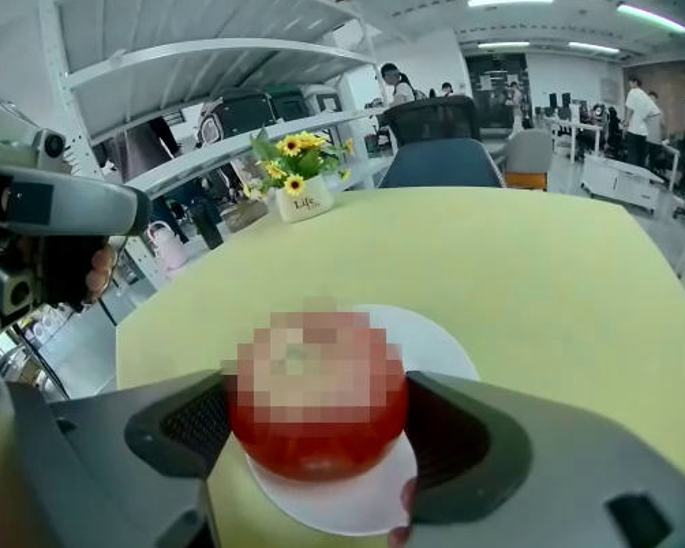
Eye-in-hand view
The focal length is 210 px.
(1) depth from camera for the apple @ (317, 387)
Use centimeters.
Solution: About 6.2cm.
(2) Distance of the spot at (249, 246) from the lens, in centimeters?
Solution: About 39.3cm.
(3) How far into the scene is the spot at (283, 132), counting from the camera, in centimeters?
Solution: About 78.0cm.
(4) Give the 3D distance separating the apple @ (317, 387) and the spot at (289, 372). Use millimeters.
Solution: About 11mm.
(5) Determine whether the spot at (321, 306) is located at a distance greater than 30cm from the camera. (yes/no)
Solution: No.
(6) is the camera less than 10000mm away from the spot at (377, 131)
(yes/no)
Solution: Yes.
